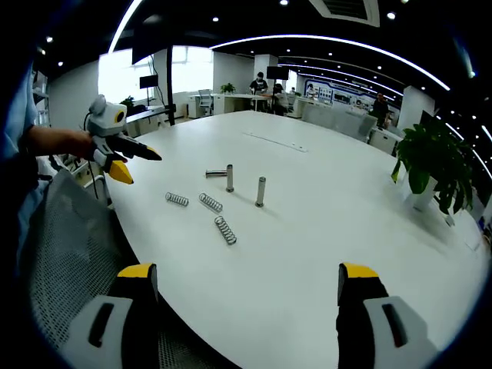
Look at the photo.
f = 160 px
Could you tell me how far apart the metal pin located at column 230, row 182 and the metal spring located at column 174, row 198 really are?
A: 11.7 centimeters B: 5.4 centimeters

A

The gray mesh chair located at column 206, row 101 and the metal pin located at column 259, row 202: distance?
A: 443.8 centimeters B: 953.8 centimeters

A

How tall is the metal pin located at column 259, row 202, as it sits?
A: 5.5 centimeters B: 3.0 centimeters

A

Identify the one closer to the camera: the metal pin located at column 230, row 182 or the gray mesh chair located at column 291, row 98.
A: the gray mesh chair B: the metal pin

B

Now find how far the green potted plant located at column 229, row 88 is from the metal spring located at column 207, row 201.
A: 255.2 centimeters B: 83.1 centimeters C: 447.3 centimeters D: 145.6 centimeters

C

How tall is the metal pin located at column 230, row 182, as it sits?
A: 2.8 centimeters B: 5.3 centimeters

B

